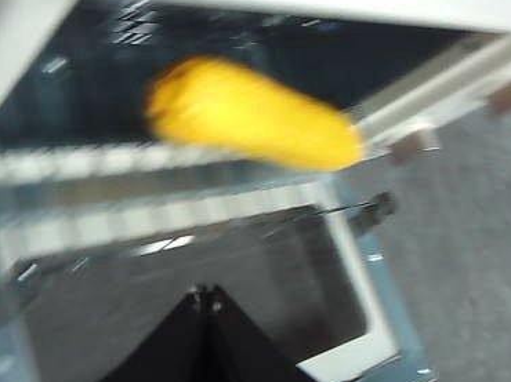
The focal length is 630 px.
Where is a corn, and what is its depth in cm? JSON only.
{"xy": [253, 113], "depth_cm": 28.3}
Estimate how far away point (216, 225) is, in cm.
40.6
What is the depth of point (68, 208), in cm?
34.5
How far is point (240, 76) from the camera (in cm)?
28.1
